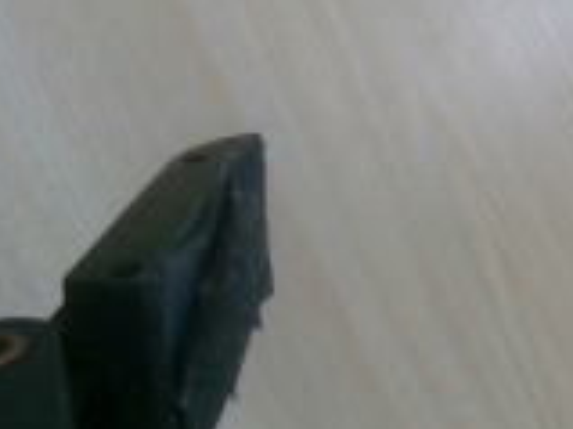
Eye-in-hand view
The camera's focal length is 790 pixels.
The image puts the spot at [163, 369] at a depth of 2.9 inches.
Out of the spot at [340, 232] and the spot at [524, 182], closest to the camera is the spot at [340, 232].
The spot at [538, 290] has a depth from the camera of 10.1 inches.
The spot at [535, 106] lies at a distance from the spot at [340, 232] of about 4.2 inches.
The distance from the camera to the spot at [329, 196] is 8.6 inches.
